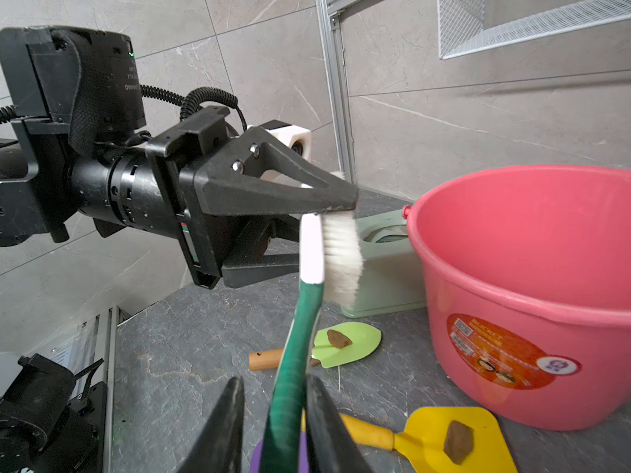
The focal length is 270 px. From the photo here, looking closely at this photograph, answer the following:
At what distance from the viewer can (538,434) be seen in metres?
0.289

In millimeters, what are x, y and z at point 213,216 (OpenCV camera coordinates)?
(-54, -10, 134)

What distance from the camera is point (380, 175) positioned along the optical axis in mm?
773

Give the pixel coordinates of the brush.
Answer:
[306, 323]

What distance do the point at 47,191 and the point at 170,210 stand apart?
0.090 metres

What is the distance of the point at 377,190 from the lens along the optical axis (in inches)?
31.54

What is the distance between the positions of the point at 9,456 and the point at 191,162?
0.388m

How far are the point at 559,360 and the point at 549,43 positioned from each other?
0.416m

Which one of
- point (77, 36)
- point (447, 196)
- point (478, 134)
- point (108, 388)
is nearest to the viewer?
point (77, 36)

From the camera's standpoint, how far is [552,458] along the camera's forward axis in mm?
274

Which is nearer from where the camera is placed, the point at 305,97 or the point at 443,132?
the point at 443,132

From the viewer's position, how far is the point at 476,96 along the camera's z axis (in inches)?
20.25

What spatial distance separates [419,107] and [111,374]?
773mm

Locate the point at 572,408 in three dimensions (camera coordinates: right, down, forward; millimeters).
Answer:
(207, 131, 251)

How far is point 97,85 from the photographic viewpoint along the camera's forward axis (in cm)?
13.3

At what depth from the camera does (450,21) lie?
400mm

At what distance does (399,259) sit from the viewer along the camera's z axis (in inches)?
15.01

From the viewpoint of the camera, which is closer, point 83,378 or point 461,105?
point 83,378
